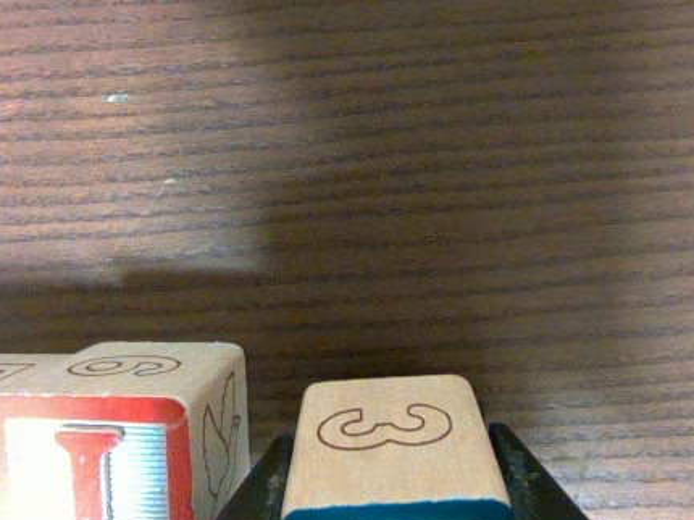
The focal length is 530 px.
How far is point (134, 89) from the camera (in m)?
0.10
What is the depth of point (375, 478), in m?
0.07
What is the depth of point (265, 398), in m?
0.10
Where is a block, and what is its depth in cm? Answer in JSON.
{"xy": [397, 506], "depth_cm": 6.7}
